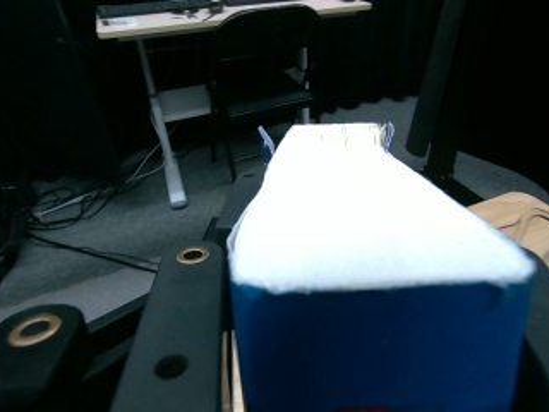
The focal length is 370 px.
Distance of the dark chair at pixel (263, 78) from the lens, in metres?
1.753m
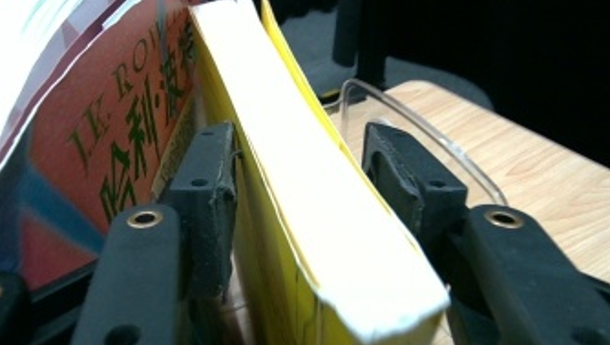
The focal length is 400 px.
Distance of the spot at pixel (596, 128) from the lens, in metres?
1.053m
